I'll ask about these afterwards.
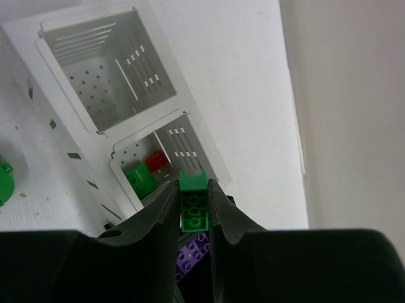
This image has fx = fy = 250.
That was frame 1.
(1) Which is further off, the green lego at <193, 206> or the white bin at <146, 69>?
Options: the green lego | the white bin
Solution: the white bin
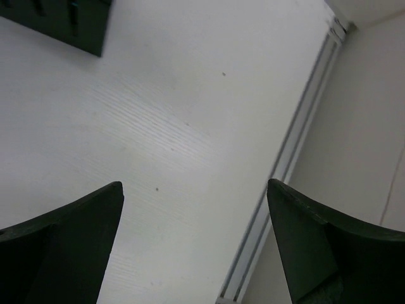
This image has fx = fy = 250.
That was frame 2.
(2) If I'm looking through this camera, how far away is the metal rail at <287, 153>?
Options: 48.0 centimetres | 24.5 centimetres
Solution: 48.0 centimetres
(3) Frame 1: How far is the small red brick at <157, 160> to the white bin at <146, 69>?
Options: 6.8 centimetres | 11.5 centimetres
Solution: 11.5 centimetres
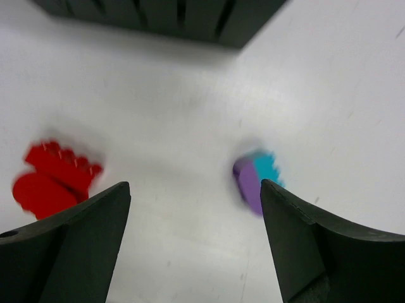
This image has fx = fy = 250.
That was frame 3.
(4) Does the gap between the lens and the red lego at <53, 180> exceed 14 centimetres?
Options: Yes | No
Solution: Yes
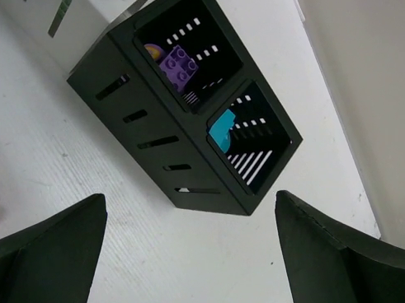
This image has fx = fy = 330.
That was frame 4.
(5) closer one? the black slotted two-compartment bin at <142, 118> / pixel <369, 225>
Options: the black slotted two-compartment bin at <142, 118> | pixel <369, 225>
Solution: the black slotted two-compartment bin at <142, 118>
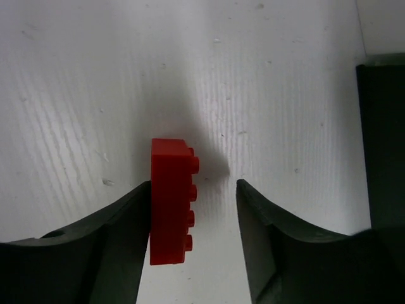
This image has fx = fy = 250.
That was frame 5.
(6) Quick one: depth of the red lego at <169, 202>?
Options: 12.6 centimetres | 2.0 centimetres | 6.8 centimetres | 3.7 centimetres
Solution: 12.6 centimetres
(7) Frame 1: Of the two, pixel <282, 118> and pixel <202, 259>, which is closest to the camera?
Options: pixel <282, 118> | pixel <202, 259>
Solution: pixel <202, 259>
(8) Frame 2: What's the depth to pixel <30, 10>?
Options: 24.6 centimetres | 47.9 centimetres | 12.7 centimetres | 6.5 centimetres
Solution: 24.6 centimetres
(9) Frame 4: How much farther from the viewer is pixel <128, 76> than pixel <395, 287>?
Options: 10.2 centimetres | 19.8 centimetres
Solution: 19.8 centimetres
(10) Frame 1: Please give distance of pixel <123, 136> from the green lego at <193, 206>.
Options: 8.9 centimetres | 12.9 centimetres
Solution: 8.9 centimetres
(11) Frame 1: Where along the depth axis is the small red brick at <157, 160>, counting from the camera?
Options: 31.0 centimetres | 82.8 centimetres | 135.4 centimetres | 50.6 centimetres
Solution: 31.0 centimetres
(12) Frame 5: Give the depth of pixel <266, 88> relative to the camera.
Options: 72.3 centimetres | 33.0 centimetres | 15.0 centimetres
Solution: 15.0 centimetres
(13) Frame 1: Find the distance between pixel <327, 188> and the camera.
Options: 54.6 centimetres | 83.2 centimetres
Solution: 54.6 centimetres
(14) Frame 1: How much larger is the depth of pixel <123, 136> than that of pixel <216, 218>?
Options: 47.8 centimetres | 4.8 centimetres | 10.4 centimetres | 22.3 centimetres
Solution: 10.4 centimetres
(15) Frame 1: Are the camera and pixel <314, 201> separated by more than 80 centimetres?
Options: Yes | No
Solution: No
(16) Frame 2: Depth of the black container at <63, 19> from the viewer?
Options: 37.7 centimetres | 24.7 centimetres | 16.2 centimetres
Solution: 24.7 centimetres
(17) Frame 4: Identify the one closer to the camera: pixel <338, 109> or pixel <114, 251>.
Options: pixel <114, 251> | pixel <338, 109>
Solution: pixel <114, 251>
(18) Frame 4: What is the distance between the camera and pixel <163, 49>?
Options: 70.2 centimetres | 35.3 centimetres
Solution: 35.3 centimetres
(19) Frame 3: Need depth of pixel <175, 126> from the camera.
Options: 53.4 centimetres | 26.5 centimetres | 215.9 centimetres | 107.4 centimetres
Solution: 26.5 centimetres
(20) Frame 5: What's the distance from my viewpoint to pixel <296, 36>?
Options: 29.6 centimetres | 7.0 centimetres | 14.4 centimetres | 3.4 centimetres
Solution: 14.4 centimetres
